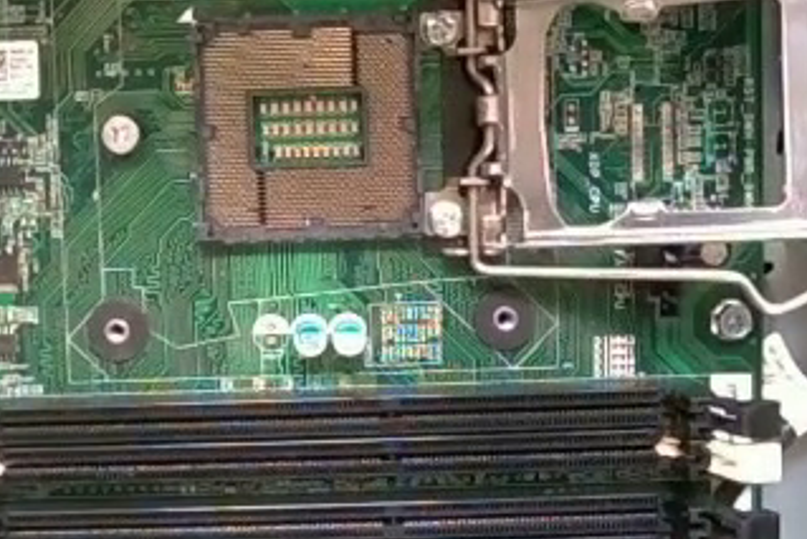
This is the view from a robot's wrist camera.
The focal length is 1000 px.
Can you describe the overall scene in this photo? A green circuit board is seen from above, with an open square processor socket near the top and its metal cover frame swung out to the right. Long black memory slots run across the bottom, and small capacitors and other components sit in between.
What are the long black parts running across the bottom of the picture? Memory (RAM) slots
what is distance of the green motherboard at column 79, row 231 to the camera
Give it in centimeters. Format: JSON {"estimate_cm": 19.4}
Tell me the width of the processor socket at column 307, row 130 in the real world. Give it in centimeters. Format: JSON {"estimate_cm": 4.1}
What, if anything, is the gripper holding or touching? No gripper is visible in the photo, and nothing is seen being held.
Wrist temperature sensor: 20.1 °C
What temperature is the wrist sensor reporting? 20.1 °C
